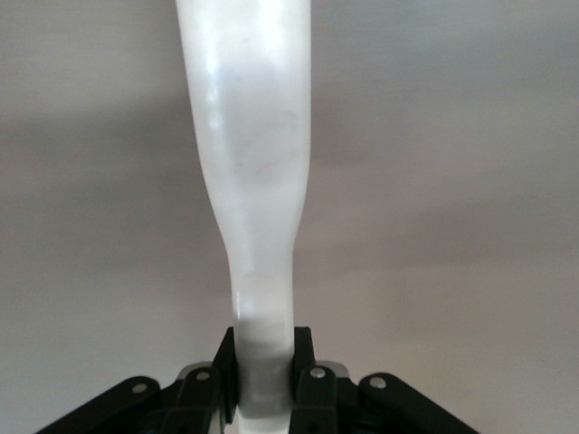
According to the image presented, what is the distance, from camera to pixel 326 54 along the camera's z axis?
0.610ft

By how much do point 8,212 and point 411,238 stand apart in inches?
10.32

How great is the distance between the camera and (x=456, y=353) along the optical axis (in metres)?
0.270

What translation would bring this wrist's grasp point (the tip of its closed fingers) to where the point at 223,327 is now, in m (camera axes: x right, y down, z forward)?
(-0.040, 0.022, 0.097)

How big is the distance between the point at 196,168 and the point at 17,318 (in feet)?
0.613

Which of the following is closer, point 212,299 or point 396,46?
point 396,46

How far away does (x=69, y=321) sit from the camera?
260 millimetres

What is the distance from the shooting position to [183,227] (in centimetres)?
22.8

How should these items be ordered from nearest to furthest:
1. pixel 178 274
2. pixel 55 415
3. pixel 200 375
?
pixel 200 375, pixel 178 274, pixel 55 415

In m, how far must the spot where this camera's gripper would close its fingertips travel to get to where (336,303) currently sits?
0.098

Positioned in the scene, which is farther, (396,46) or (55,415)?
(55,415)

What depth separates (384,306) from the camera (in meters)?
0.252

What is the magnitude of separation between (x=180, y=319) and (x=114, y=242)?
7.4cm

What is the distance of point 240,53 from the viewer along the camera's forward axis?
11.7 centimetres

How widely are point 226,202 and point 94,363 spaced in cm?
22.9

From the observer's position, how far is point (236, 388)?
148 millimetres

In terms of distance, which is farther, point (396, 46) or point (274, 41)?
point (396, 46)

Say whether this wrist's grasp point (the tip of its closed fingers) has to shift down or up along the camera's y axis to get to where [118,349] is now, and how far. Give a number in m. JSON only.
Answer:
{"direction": "down", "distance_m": 0.042}

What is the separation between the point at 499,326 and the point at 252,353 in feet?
0.686

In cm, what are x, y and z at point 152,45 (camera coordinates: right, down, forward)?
(-7.4, -9.2, 18.4)

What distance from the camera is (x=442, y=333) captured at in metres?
0.263

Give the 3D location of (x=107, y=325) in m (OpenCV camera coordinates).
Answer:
(-0.139, 0.080, 0.261)

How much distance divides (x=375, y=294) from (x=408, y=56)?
0.154 m

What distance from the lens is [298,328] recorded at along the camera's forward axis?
0.155m

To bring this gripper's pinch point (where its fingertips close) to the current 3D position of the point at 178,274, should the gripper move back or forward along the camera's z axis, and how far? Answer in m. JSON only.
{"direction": "forward", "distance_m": 0.079}

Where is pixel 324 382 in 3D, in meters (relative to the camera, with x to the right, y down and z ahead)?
(0.010, 0.053, 0.111)

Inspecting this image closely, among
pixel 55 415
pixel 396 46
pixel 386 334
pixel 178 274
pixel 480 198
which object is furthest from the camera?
pixel 55 415
